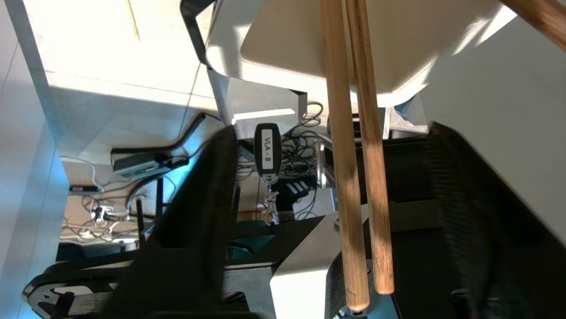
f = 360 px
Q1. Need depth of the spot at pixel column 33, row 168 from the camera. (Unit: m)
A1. approximately 0.962 metres

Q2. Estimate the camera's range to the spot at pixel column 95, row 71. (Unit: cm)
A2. approximately 97.6 centimetres

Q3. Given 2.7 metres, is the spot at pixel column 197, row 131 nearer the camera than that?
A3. yes

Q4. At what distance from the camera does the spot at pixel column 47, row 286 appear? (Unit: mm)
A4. approximately 340 millimetres

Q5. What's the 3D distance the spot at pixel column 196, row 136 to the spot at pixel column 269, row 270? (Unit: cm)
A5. approximately 108.8 centimetres

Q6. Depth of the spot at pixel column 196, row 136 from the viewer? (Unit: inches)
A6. approximately 53.1 inches

